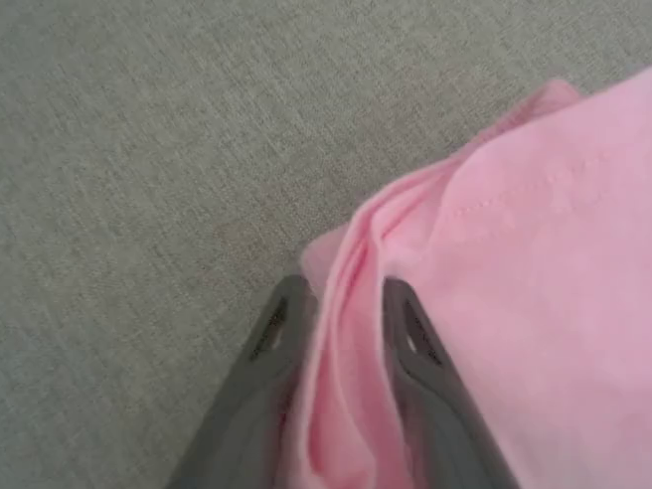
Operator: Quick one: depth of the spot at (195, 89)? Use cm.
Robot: 14.7
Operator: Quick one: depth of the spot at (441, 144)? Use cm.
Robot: 15.7
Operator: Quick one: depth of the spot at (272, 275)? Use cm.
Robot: 13.9
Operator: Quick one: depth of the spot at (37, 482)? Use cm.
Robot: 12.2
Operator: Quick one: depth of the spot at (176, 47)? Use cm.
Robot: 14.9
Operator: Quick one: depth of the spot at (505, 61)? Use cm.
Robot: 16.9
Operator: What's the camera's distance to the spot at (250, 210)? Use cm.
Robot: 14.2
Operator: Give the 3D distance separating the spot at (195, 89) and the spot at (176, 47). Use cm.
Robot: 1.5
